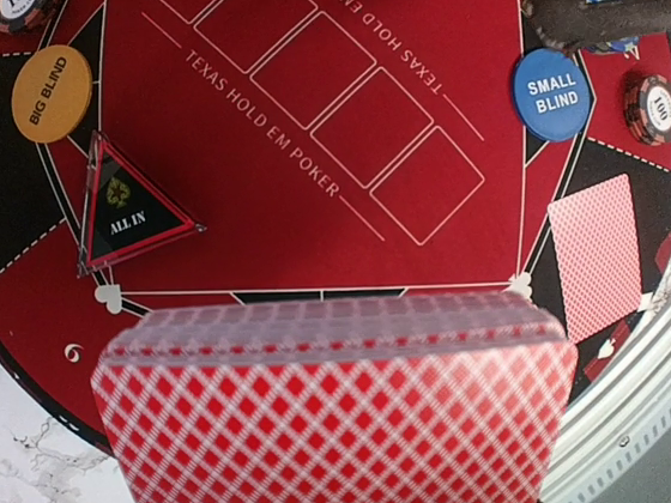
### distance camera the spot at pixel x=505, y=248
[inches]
7.5 inches, roughly.

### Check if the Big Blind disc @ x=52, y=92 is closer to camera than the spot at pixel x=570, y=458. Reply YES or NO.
YES

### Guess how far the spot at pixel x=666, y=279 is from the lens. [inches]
8.3 inches.

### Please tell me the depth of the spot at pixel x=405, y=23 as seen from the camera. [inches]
It's about 6.5 inches away.

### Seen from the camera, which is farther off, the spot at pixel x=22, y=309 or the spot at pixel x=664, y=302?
The spot at pixel x=664, y=302 is further.

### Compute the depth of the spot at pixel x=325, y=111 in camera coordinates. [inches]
Approximately 6.7 inches.

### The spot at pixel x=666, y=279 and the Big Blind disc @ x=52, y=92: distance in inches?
It comes to 14.9 inches.

